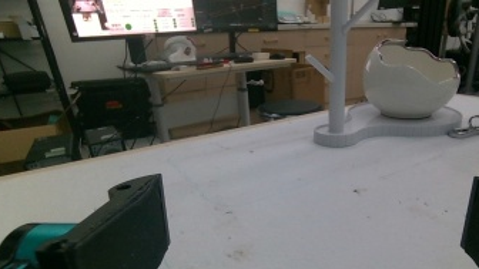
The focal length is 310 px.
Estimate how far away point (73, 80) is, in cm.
250.2
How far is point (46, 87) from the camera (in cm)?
236.9
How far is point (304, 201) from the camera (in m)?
0.262
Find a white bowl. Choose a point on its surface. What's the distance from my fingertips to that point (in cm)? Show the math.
Where the fingertips would meet: pixel (312, 187), depth ≈ 11.2 cm
White bowl: pixel (411, 78), depth ≈ 40.1 cm
Ahead = object depth - fingertip depth = 40.1 - 11.2 = 28.9 cm
Right of the fingertips ≈ 15.7 cm
Down from the fingertips ≈ -12.5 cm
Total distance = √(ahead² + right² + down²) = √(28.9² + 15.7² + (-12.5)²) = 35.2 cm
